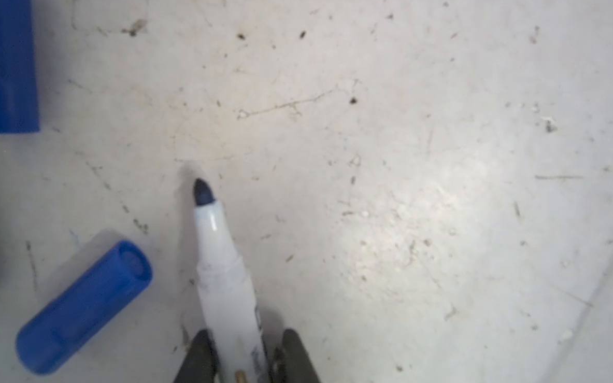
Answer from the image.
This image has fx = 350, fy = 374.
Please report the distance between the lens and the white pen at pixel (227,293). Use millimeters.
83
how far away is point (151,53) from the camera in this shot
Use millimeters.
80
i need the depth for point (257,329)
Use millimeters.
87
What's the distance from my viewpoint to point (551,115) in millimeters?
100
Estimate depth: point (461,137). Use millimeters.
97
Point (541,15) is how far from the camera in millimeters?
94
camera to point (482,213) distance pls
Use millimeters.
103
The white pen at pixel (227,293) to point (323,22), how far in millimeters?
66
